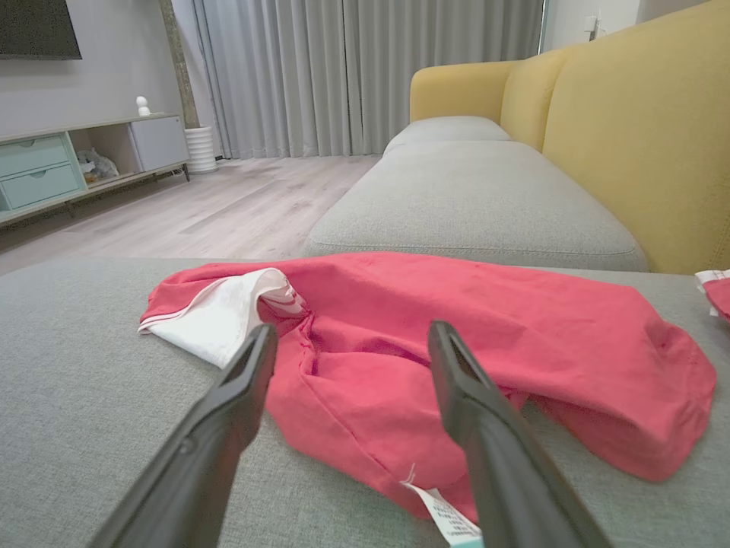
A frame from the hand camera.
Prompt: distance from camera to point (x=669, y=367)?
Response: 223 mm.

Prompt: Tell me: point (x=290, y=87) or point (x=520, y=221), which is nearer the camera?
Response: Point (x=520, y=221).

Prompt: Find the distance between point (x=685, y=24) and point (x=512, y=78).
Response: 1732 mm.

